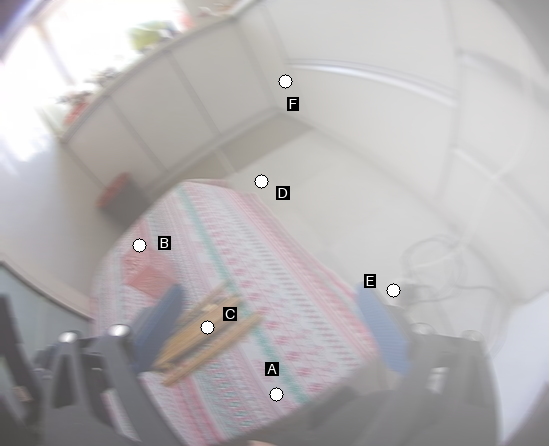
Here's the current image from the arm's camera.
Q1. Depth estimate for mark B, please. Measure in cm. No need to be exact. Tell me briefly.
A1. 37 cm, roughly.

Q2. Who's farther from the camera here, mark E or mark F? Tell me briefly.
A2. The more distant is mark F.

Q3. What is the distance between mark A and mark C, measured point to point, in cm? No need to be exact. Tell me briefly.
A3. Close to 16 cm.

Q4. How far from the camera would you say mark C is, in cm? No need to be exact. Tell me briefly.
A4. Around 31 cm.

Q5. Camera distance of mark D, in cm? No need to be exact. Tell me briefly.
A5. Depth: 91 cm.

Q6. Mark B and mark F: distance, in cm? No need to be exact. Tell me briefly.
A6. About 94 cm.

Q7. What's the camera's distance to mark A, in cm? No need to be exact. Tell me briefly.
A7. Somewhere near 22 cm.

